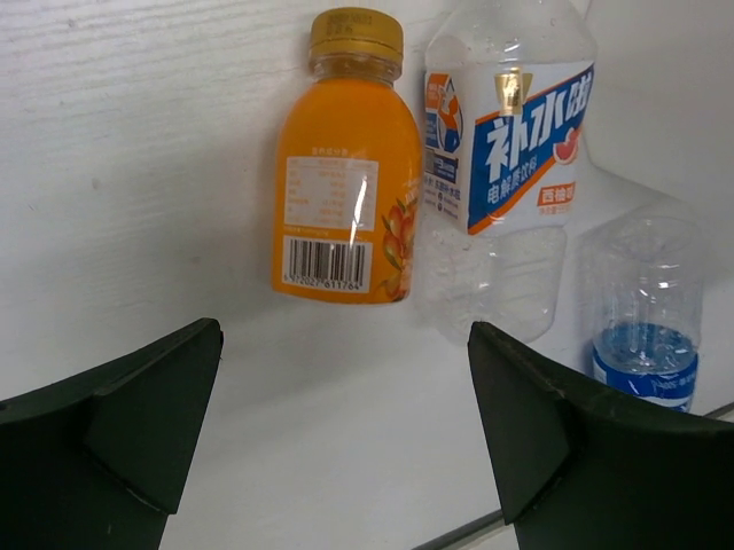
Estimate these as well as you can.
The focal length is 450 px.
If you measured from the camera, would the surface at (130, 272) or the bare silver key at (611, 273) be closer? Bare silver key not found
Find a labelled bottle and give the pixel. (505, 149)
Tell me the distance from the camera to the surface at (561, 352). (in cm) Roughly 34.7 cm
